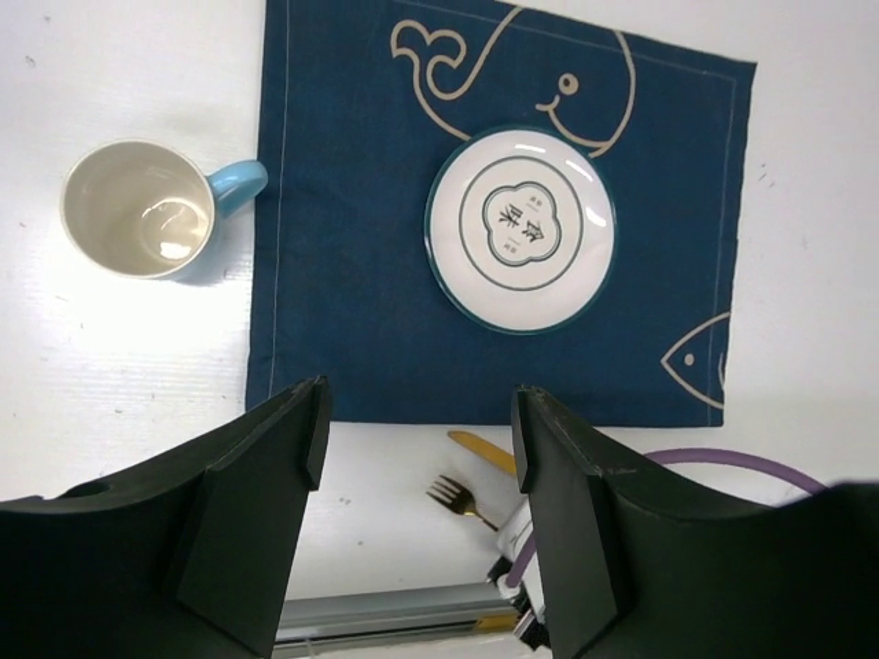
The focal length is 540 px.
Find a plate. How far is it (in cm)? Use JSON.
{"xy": [519, 225], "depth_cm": 47.8}
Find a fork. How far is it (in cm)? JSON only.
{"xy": [447, 490], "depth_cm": 47.8}
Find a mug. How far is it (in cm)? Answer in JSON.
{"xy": [142, 212], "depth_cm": 39.3}
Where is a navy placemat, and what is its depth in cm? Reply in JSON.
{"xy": [377, 85], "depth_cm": 44.2}
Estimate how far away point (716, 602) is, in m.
0.049
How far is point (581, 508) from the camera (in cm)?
8.4
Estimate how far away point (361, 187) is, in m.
0.443
